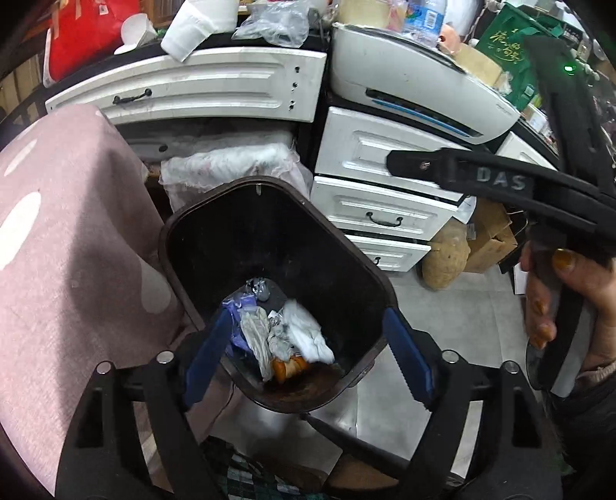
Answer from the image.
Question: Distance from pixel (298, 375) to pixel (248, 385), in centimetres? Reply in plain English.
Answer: About 27 centimeters apart.

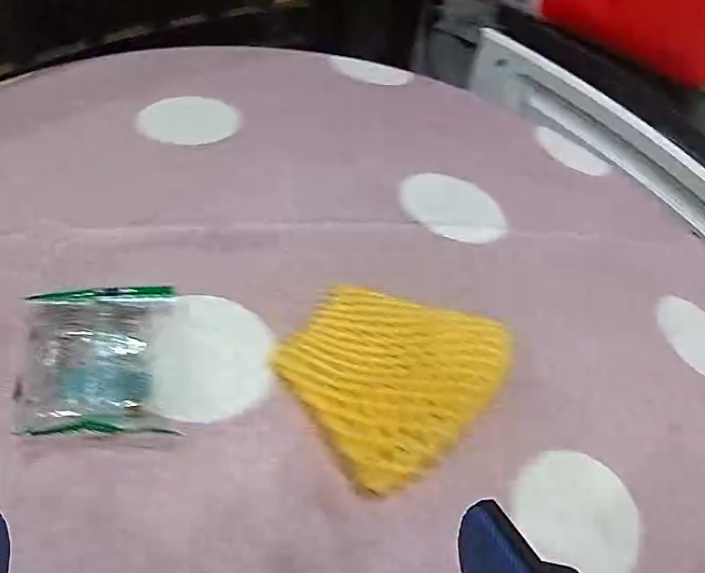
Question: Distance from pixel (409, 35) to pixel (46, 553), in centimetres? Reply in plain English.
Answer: About 125 centimeters apart.

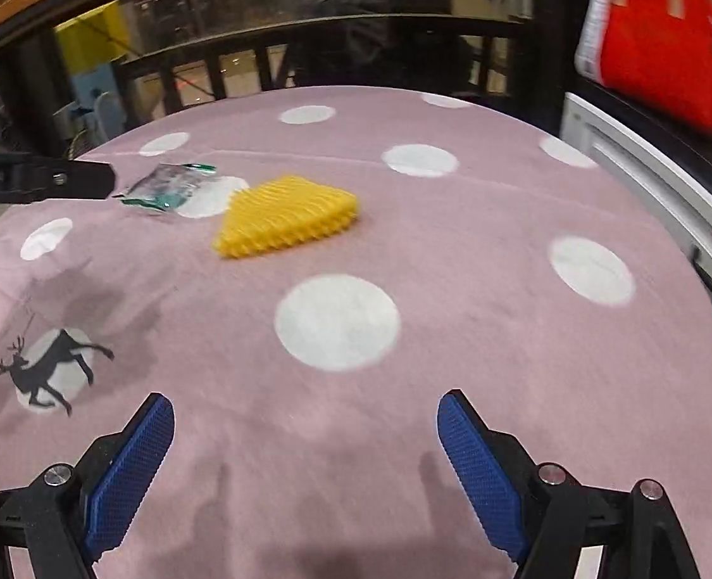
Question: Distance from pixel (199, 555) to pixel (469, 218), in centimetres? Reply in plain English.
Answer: About 28 centimeters apart.

